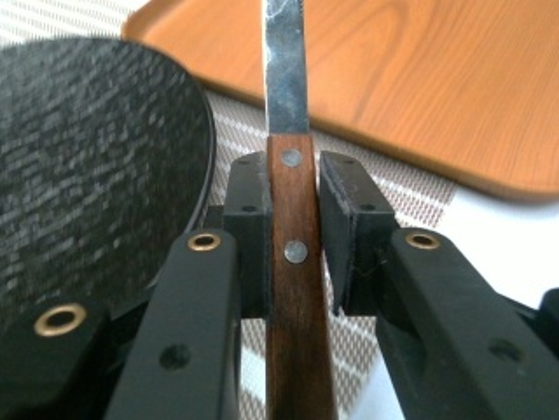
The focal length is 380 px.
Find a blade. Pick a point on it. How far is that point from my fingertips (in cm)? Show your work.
Where the fingertips would meet: pixel (289, 193), depth ≈ 10.8 cm
Blade: pixel (283, 48), depth ≈ 12.5 cm
Ahead = object depth − fingertip depth = 12.5 − 10.8 = 1.7 cm
Right of the fingertips ≈ -0.1 cm
Down from the fingertips ≈ -4.9 cm
Total distance = √(ahead² + right² + down²) = √(1.7² + (-0.1)² + (-4.9)²) = 5.2 cm
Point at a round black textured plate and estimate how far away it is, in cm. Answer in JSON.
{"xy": [60, 144], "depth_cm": 18.8}
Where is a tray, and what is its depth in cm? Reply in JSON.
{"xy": [484, 88], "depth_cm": 18.2}
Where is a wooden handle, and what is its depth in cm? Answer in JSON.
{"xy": [299, 359], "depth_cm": 8.6}
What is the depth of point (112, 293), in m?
0.130
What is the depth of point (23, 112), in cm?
20.1
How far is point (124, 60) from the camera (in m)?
0.204
